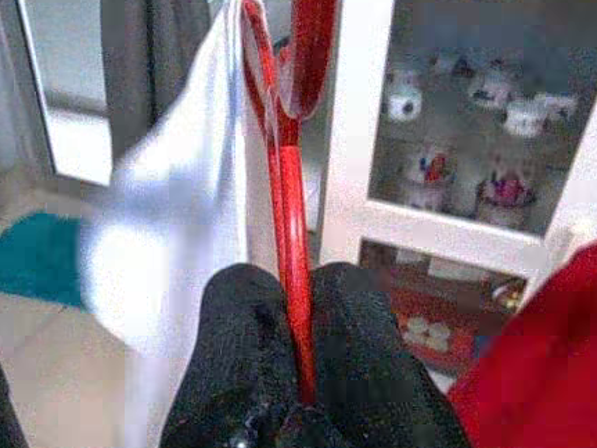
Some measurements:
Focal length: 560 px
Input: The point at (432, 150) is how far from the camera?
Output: 0.873 metres
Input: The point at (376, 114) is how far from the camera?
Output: 0.717 metres
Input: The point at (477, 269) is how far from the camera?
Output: 0.820 metres
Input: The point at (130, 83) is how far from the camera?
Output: 1.050 metres
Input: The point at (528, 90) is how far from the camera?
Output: 0.772 metres
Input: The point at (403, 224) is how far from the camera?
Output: 0.769 metres
